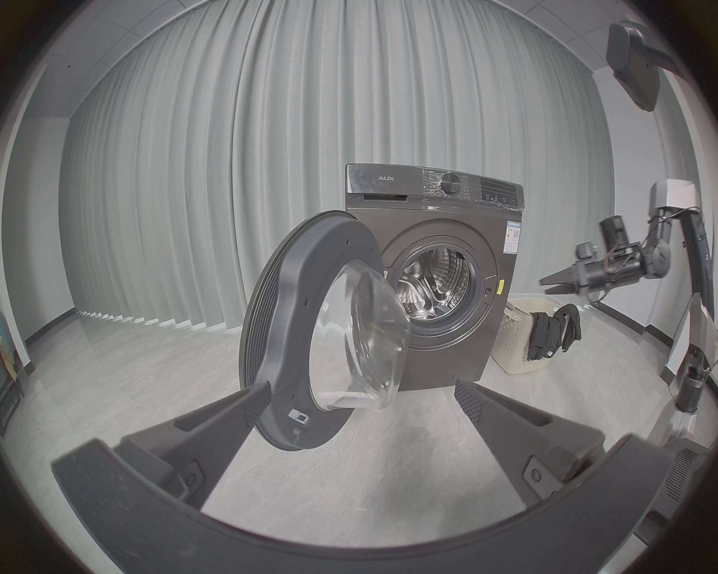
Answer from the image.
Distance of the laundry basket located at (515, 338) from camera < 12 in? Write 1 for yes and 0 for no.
0

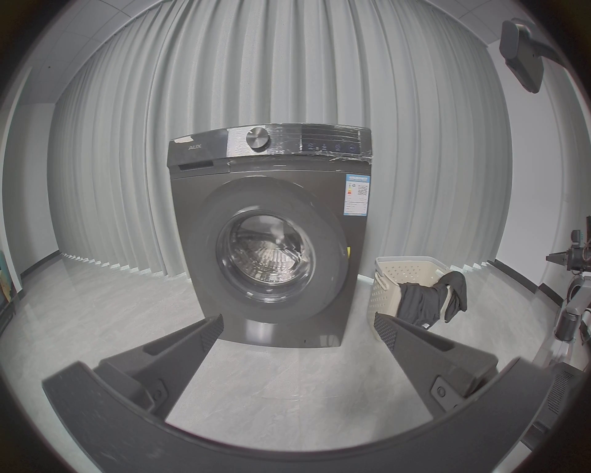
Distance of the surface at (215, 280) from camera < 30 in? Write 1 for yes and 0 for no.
1

